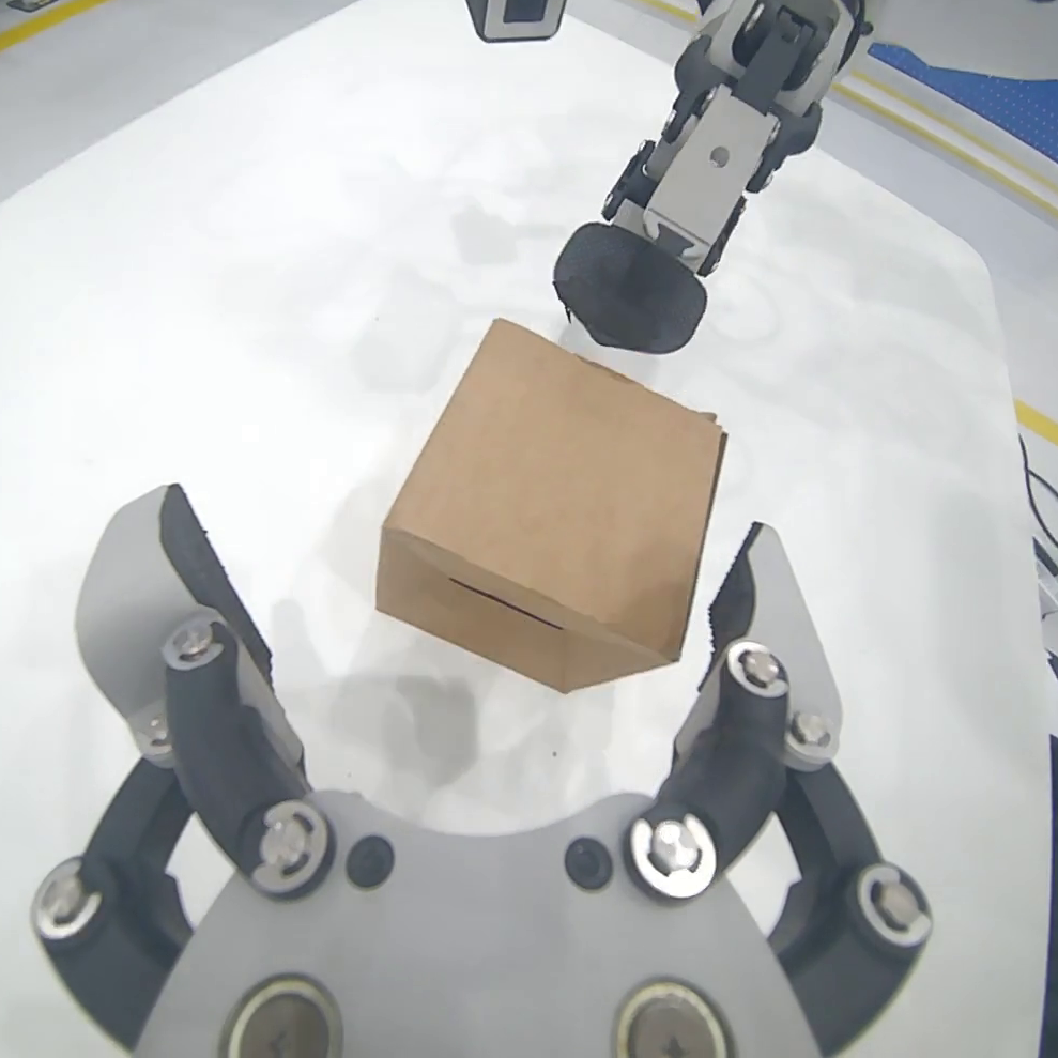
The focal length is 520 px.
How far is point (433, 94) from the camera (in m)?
0.356
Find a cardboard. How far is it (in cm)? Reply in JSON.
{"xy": [546, 522], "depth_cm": 13.3}
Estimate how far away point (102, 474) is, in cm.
19.2
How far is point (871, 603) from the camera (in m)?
0.248
